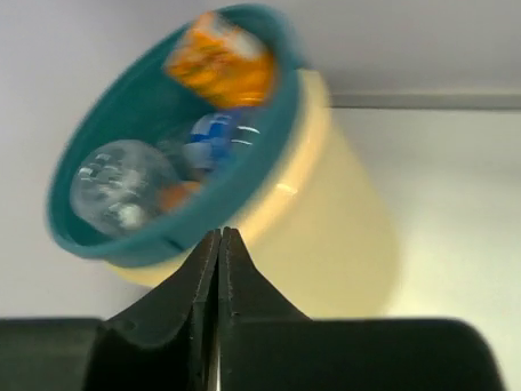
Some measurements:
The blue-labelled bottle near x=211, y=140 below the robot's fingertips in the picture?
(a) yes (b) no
b
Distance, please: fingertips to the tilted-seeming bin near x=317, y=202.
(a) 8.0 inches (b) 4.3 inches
a
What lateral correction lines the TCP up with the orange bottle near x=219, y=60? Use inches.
left: 0.4 inches
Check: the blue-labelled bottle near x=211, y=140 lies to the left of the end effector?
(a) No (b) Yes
b
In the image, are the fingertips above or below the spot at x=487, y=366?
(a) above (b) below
a
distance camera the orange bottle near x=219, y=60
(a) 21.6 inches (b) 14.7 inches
b
